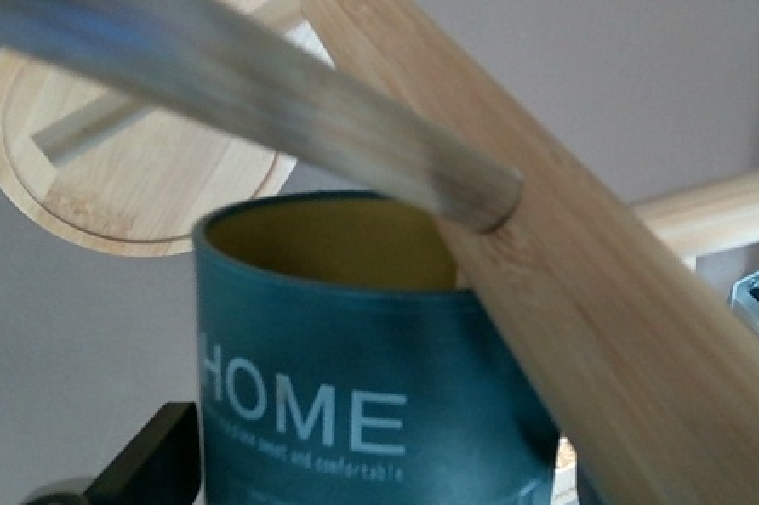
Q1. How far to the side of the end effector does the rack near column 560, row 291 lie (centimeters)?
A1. 2.5cm right

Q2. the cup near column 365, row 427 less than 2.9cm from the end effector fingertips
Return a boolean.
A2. False

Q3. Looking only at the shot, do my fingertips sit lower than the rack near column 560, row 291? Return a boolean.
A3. True

